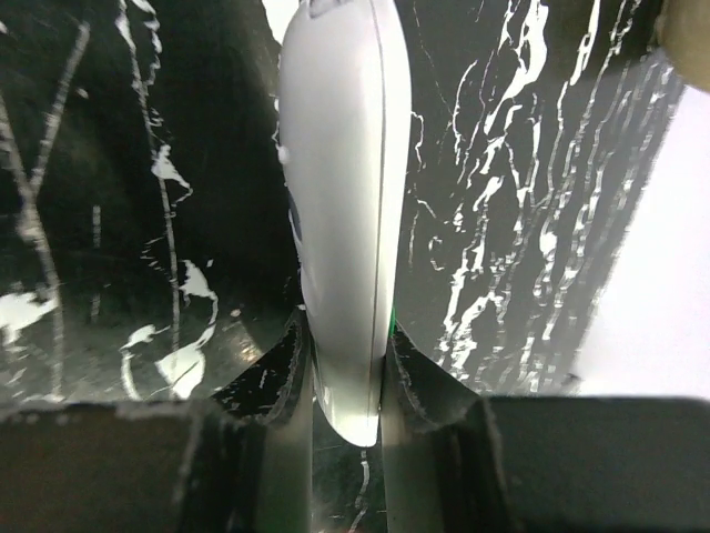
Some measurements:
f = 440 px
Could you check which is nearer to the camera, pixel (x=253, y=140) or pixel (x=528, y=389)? pixel (x=253, y=140)
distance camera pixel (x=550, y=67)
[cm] 20.4
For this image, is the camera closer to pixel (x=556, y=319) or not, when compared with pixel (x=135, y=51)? no
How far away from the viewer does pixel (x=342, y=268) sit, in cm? 7.9
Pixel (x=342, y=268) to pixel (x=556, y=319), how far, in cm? 35.2
